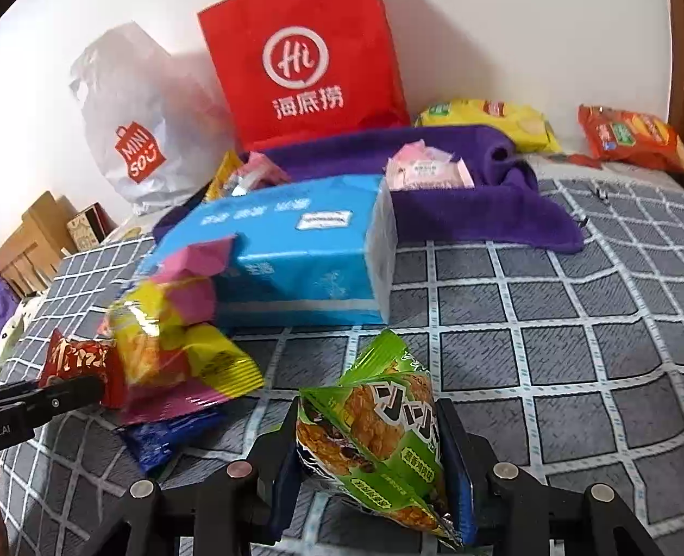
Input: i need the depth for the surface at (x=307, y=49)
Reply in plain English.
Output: In camera coordinates, the surface at (x=307, y=49) has a depth of 33.7 cm.
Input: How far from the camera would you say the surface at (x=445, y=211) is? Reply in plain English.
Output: The z-distance from the camera to the surface at (x=445, y=211) is 21.8 cm.
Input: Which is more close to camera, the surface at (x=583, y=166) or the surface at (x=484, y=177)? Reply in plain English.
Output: The surface at (x=583, y=166) and the surface at (x=484, y=177) differ in depth, and the closer of them is the surface at (x=484, y=177).
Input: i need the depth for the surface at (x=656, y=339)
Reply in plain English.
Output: Relative to the camera, the surface at (x=656, y=339) sits at a depth of 11.8 cm.
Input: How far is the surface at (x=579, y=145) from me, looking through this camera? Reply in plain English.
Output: The photo places the surface at (x=579, y=145) at a depth of 36.1 cm.
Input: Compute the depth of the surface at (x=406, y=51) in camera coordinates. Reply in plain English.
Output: Relative to the camera, the surface at (x=406, y=51) sits at a depth of 40.0 cm.
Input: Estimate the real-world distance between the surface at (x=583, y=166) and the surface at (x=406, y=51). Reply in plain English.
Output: The segment joining the surface at (x=583, y=166) and the surface at (x=406, y=51) has a length of 28.8 cm.
